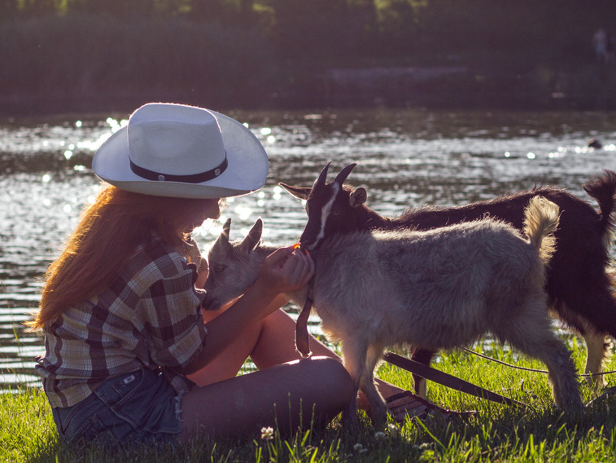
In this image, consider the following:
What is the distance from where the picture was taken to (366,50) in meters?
46.9

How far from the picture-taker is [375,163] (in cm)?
1974

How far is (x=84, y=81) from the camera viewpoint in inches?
1395

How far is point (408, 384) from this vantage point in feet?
17.8

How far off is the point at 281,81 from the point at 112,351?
36.4m

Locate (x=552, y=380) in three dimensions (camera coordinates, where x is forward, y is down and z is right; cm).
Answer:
(427, 69, 114)

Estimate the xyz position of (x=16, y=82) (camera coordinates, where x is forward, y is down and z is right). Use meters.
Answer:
(34.49, -5.45, -10.66)

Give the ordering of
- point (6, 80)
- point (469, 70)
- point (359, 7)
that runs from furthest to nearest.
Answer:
point (359, 7) → point (469, 70) → point (6, 80)

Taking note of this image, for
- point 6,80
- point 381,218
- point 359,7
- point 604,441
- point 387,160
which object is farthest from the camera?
point 359,7

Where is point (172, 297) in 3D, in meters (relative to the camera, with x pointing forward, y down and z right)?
(3.79, 0.27, -0.55)

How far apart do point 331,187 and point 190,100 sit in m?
29.7

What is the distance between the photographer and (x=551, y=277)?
474cm

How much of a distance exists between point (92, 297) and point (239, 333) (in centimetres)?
66

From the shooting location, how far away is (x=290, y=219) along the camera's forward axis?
14331 millimetres

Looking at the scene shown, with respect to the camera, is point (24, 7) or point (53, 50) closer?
point (53, 50)

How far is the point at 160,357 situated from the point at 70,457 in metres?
0.53

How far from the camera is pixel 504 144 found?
2243 centimetres

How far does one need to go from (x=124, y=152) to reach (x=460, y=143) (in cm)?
1973

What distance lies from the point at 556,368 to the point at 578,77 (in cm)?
3789

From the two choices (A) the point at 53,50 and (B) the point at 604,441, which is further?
(A) the point at 53,50

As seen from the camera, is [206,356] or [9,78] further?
[9,78]

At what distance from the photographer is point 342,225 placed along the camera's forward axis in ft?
15.6

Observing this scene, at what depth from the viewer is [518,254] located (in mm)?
4100
